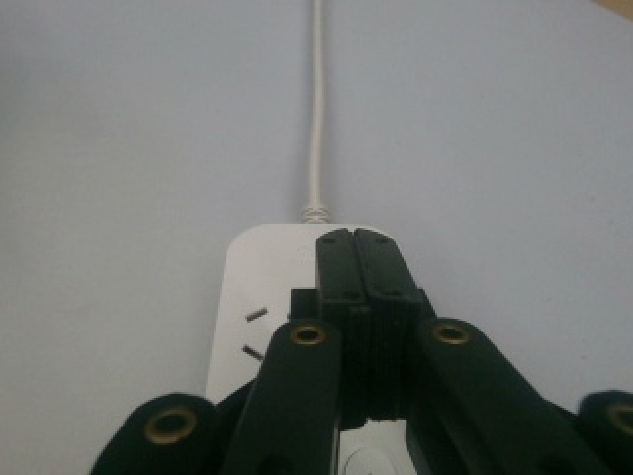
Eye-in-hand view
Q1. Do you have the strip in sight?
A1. Yes

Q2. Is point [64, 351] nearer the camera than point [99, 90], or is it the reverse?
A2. Point [64, 351]

